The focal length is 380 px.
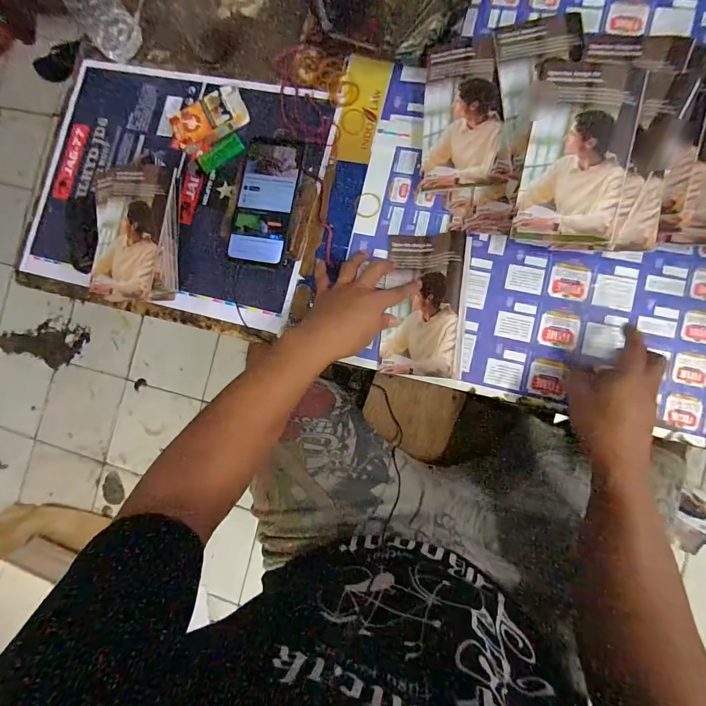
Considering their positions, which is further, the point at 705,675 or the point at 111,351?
the point at 111,351

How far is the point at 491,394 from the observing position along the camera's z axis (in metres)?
0.449

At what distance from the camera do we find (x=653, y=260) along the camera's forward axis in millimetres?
437

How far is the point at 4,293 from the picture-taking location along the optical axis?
1420 millimetres

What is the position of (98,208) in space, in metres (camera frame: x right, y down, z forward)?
(-0.353, -0.200, 0.521)

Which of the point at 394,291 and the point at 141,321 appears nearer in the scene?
the point at 394,291

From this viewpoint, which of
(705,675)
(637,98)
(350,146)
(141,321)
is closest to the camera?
(705,675)

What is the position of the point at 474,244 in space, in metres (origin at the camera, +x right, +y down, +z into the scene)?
(0.150, -0.134, 0.465)

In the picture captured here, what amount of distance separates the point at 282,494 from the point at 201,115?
0.511m

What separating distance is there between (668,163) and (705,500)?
1.062 m

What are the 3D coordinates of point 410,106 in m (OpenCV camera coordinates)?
(0.076, -0.326, 0.496)

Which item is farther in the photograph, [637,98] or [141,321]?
[141,321]

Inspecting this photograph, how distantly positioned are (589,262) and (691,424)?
0.696 feet

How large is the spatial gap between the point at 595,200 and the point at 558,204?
0.117 feet

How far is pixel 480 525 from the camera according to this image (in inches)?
17.15

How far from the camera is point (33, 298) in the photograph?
1380 millimetres

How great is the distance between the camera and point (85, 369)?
138.6cm

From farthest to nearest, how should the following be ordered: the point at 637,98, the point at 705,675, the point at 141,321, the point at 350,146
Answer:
the point at 141,321 > the point at 350,146 > the point at 637,98 > the point at 705,675

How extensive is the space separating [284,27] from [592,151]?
45.1 centimetres

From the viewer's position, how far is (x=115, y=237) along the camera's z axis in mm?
497

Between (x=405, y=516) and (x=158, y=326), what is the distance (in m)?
1.207

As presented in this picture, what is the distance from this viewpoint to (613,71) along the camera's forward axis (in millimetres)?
392

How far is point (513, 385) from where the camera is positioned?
0.449 meters
